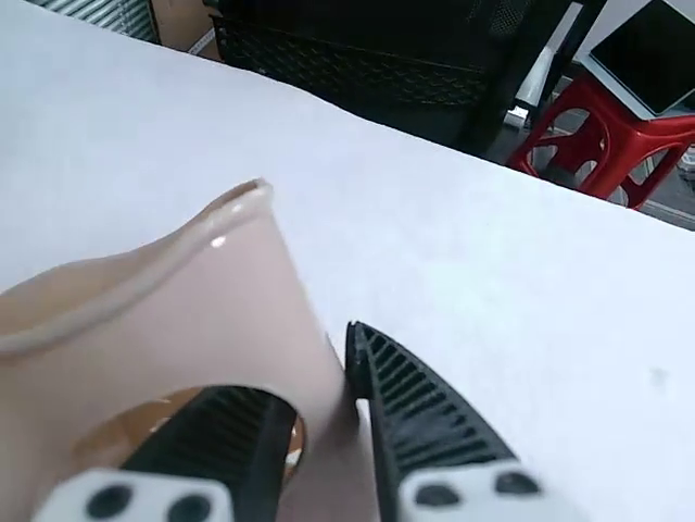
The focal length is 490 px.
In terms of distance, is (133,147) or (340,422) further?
(133,147)

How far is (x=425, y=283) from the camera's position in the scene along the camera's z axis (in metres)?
0.351

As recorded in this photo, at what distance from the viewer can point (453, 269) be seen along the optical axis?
14.31 inches

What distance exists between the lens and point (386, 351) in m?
0.127

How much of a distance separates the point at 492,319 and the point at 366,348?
234 millimetres

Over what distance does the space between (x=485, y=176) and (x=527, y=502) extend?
38.7 centimetres

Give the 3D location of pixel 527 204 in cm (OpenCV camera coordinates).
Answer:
(14.5, -4.8, 42.0)

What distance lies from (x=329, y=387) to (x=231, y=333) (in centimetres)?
3.2

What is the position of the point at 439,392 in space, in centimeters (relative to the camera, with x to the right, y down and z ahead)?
(1.8, 2.9, 10.7)

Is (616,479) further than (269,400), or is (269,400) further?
(616,479)

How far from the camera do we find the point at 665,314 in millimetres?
375

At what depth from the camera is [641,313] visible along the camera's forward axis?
37.2 centimetres

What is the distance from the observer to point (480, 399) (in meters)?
0.305

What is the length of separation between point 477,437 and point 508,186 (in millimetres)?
370

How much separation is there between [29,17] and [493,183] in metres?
0.458

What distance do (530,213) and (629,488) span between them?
0.216 m

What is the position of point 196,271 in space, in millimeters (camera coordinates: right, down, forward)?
(-31, 2, 95)

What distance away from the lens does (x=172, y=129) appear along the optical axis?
15.71 inches

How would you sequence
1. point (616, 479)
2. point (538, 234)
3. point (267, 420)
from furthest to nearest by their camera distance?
point (538, 234) > point (616, 479) > point (267, 420)

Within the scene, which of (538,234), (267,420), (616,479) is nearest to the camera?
(267,420)

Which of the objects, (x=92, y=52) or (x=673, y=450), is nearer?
(x=673, y=450)

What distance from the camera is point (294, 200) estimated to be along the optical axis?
37.6 cm

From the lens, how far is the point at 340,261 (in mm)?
349
